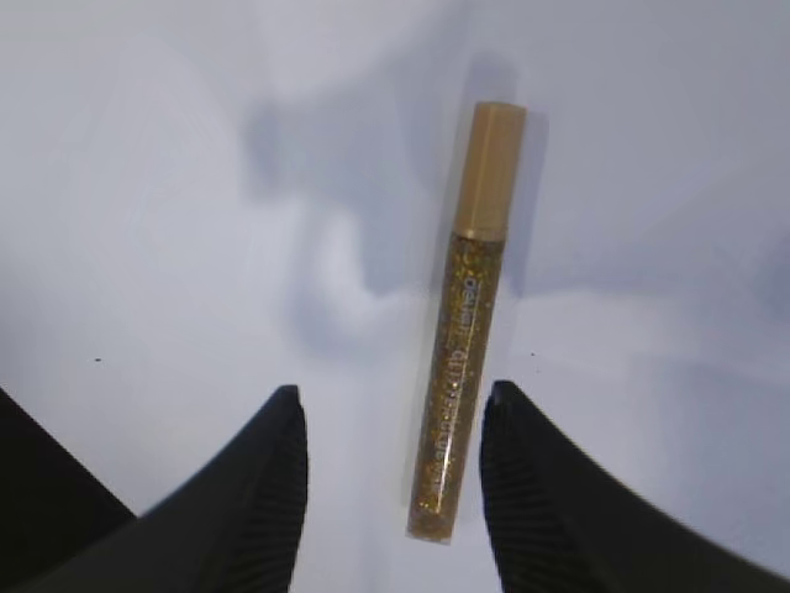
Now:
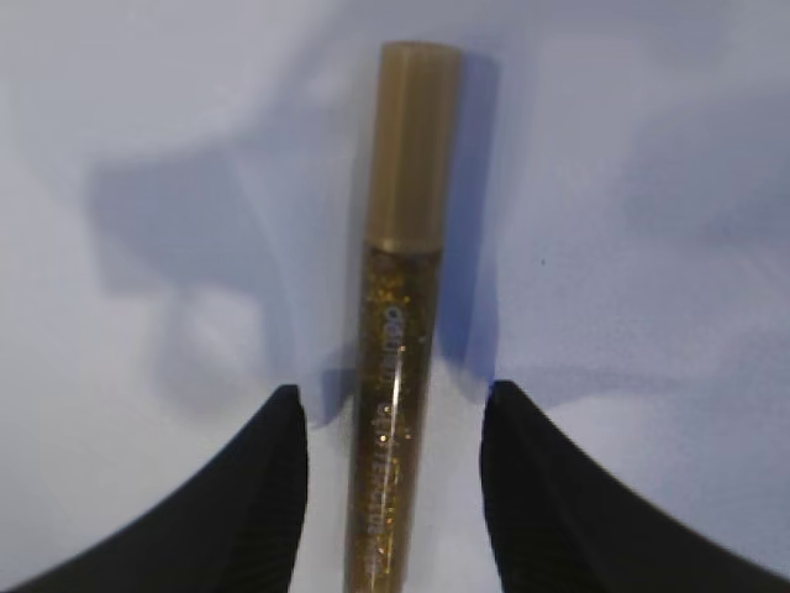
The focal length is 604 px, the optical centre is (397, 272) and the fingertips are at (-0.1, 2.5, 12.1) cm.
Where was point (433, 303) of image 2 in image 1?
[497, 278]
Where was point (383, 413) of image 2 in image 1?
[455, 358]
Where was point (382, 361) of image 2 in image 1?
[459, 318]
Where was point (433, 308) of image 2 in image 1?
[496, 282]
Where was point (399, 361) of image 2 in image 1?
[471, 318]
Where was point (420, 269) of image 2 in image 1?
[490, 253]
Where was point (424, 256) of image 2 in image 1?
[493, 244]
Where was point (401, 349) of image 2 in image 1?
[474, 309]
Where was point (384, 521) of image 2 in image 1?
[450, 448]
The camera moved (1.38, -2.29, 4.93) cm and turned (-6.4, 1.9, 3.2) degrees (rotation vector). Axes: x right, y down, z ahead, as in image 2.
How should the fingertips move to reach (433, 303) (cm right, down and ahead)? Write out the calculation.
In image 1: (497, 278)
Lens distortion: small
Without the rotation = (497, 278) rotated by (6.4, -1.9, -3.2) degrees = (475, 205)
Disparity in y = 205 - 303 = -98 px
Pixels from centre = 205 - 272 = -67 px
Depth = (focal length * move down - pixels from centre * move ahead) / disparity = (604 * (-2.29) - (-67) * 4.93) / (-98) = (-1383.16 - (-330.31)) / (-98) = -1052.85 / (-98) = 10.7 cm
Right of the camera = (x - centre x) * depth / focal length = (433 - 397) * 10.7 / 604 = 0.6 cm
Down from the camera = (y - centre y) * depth / focal length = (303 - 272) * 10.7 / 604 = 0.5 cm
From the fingertips = (right, down, depth) - fingertips = (0.6, 0.5, 10.7) - (-0.1, 2.5, 12.1) = (0.7, -2.0, -1.4) cm
Between the fingers? no
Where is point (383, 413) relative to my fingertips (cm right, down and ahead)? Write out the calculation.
In image 1: (455, 358)
Lens distortion: small
Without the rotation = (455, 358) rotated by (6.4, -1.9, -3.2) degrees = (437, 287)
Disparity in y = 287 - 413 = -126 px
Pixels from centre = 287 - 272 = 15 px
Depth = (focal length * move down - pixels from centre * move ahead) / disparity = (604 * (-2.29) - 15 * 4.93) / (-126) = (-1383.16 - 73.95) / (-126) = -1457.11 / (-126) = 11.6 cm
Right of the camera = (x - centre x) * depth / focal length = (383 - 397) * 11.6 / 604 = -0.3 cm
Down from the camera = (y - centre y) * depth / focal length = (413 - 272) * 11.6 / 604 = 2.7 cm
From the fingertips = (right, down, depth) - fingertips = (-0.3, 2.7, 11.6) - (-0.1, 2.5, 12.1) = (-0.2, 0.2, -0.5) cm
Between the fingers? yes
